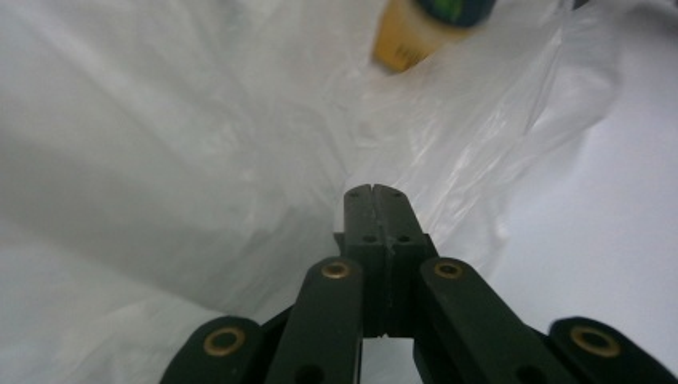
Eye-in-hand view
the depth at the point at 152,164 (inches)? ~6.0 inches.
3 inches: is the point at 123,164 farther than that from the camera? Yes.
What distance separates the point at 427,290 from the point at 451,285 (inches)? ~0.2 inches.
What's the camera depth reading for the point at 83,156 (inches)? ~5.7 inches.
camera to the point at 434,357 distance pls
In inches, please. ~2.6 inches.
